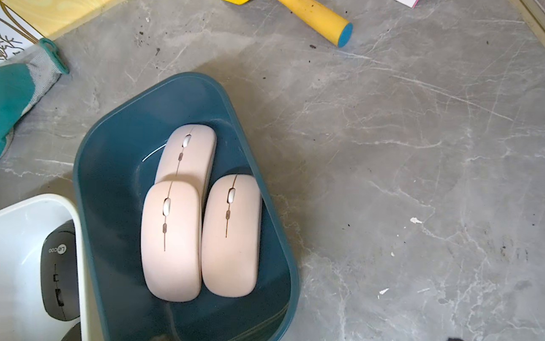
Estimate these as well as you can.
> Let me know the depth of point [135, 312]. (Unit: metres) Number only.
0.261
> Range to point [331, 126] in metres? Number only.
0.302
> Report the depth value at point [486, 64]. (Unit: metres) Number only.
0.276
